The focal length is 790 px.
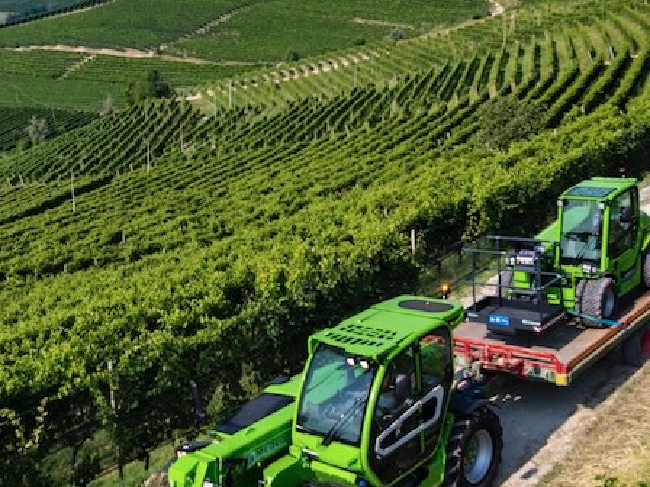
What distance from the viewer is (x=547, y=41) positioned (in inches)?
2484

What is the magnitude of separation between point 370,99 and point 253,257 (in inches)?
1720

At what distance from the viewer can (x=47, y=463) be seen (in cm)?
1252

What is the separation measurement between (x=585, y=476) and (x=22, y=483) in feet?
24.9

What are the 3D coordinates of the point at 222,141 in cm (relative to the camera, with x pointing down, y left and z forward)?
(-854, 887, 6575)

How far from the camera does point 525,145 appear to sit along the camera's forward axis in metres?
29.8

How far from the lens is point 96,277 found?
2907 centimetres

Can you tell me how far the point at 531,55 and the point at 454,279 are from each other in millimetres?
42687

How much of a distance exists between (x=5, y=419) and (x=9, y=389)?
0.54m

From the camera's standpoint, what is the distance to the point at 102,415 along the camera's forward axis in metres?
12.3

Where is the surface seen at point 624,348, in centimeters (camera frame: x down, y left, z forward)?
(172, -468, 1407)

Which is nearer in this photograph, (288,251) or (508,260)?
(508,260)

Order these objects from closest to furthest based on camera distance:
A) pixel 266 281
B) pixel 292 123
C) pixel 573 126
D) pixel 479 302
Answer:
pixel 479 302 → pixel 266 281 → pixel 573 126 → pixel 292 123

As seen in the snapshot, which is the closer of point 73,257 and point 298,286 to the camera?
point 298,286

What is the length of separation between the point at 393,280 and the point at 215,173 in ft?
122

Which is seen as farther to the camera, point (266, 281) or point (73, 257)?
point (73, 257)

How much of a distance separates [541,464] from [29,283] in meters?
29.2

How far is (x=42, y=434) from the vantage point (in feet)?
39.5

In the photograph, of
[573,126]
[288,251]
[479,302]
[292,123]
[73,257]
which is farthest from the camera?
[292,123]

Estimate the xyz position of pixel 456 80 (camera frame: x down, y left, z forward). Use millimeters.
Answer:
(-11838, -8933, 60483)

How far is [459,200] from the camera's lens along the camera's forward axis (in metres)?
22.0

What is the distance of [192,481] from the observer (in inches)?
344

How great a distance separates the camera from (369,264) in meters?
17.4
